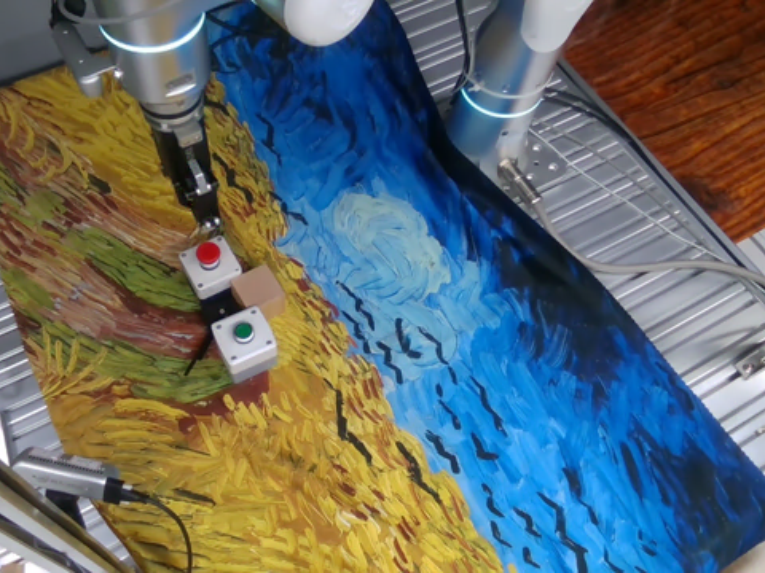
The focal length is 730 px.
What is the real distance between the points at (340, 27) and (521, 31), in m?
0.39
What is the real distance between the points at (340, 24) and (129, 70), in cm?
21.2
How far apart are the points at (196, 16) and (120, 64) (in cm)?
9.0
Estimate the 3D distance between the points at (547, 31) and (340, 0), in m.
0.42
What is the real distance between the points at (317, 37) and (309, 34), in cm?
1.0
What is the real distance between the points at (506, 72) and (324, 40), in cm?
44.2
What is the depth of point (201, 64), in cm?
73.2
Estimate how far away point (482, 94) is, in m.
1.06
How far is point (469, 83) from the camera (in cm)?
106.9
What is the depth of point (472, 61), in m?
1.04
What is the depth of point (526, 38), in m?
0.94
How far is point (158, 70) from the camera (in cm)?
70.3
